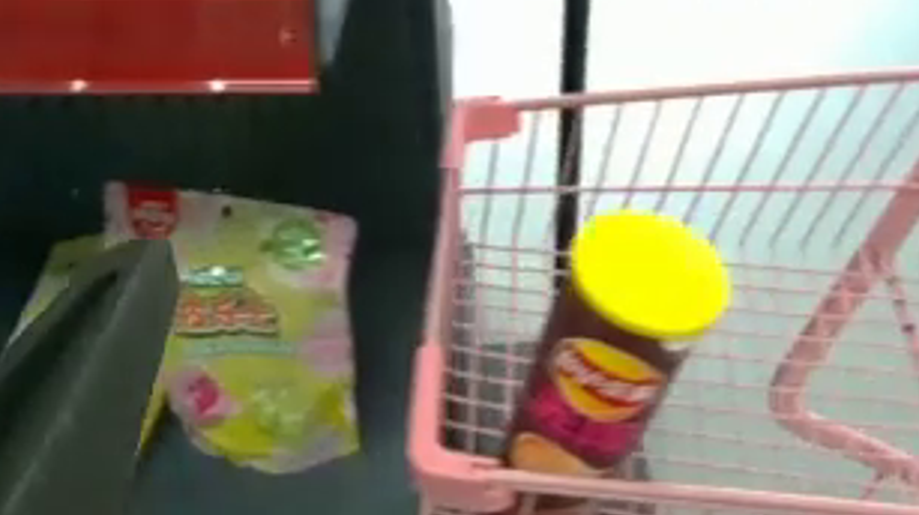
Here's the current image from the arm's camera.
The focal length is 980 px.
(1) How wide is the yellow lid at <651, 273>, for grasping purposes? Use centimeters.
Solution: The physical width of the yellow lid at <651, 273> comes out to 6.6 cm.
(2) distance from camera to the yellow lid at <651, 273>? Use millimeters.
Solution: The yellow lid at <651, 273> has a depth from the camera of 409 mm.
